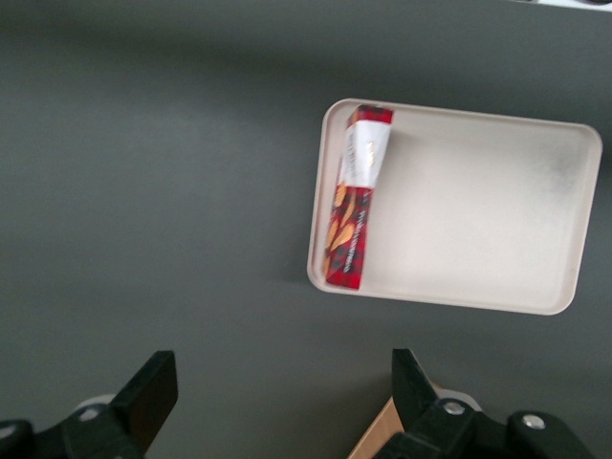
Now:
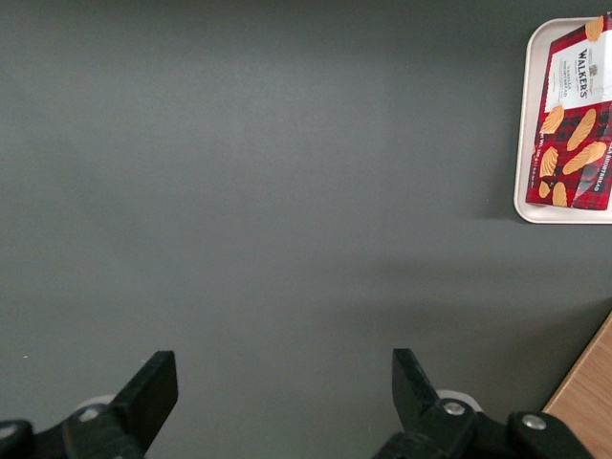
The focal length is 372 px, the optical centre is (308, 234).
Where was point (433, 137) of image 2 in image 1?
[234, 195]
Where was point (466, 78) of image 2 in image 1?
[267, 142]
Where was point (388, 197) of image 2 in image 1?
[187, 249]
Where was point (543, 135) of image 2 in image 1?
[335, 206]
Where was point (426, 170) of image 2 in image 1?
[225, 227]
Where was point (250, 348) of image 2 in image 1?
[37, 390]
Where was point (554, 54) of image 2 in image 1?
[345, 131]
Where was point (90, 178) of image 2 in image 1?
out of view
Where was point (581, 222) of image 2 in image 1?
[373, 294]
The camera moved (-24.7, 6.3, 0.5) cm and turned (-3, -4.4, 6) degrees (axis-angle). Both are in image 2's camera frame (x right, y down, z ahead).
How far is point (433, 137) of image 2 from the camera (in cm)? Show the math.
Match in image 1: (234, 195)
Lens distortion: small
Corrected for the turn = (234, 195) rotated by (3, 4.4, -6) degrees = (258, 182)
Parallax in x = 258 - 433 = -175 px
Pixels from centre = 258 - 308 = -50 px
Depth = (focal length · move right - pixels from centre · move ahead) / parallax = (372 · (-24.7) - (-50) · 0.5) / (-175) = (-9188.4 - (-25)) / (-175) = -9163.4 / (-175) = 52.4 cm
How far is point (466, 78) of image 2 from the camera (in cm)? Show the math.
Match in image 1: (267, 142)
Lens distortion: small
Corrected for the turn = (267, 142) rotated by (3, 4.4, -6) degrees = (285, 125)
Parallax in x = 285 - 466 = -181 px
Pixels from centre = 285 - 308 = -23 px
Depth = (focal length · move right - pixels from centre · move ahead) / parallax = (372 · (-24.7) - (-23) · 0.5) / (-181) = (-9188.4 - (-11.5)) / (-181) = -9176.9 / (-181) = 50.7 cm
